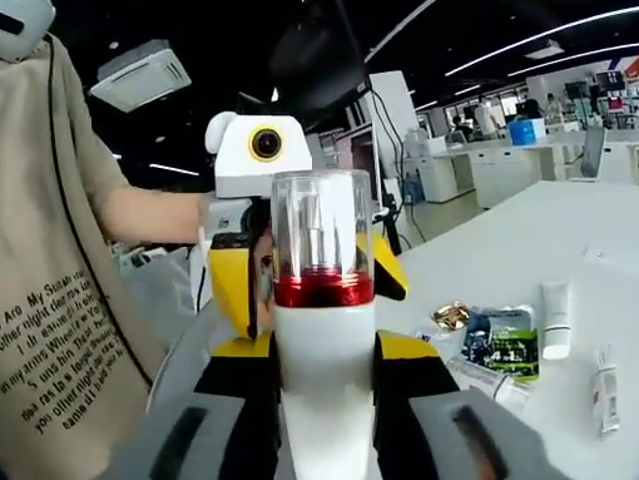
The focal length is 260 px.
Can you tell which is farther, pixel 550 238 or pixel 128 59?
pixel 128 59

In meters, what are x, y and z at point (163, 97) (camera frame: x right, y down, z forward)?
(-2.108, -1.832, 2.673)

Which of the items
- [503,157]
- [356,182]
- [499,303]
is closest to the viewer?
[356,182]

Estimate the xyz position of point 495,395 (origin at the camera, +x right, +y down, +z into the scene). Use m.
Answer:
(0.186, 0.175, 0.202)

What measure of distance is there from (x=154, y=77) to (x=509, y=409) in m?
3.181

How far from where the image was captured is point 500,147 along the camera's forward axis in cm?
220.7

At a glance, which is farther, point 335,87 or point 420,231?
point 420,231

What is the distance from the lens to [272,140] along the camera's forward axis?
194 millimetres

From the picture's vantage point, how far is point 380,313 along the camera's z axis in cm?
48.5

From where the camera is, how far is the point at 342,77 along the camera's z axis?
51.0cm

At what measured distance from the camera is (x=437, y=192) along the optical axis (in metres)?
3.572

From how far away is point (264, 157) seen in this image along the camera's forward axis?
0.638 feet

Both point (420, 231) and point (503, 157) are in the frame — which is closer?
point (503, 157)

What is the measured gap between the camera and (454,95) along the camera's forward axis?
14.868 ft

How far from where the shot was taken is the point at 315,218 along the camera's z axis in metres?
0.089

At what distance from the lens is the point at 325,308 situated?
3.47 inches

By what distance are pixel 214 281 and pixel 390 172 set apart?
4.677 metres

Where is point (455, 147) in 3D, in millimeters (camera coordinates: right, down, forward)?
(2001, -1334, 3336)

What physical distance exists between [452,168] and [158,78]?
404.3 centimetres

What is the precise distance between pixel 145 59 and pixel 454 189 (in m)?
4.246

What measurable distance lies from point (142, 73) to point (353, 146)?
2.483 metres

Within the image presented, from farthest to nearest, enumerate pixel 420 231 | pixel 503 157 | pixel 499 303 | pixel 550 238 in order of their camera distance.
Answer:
pixel 420 231 > pixel 503 157 > pixel 550 238 > pixel 499 303

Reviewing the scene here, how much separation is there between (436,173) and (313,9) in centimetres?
344.7
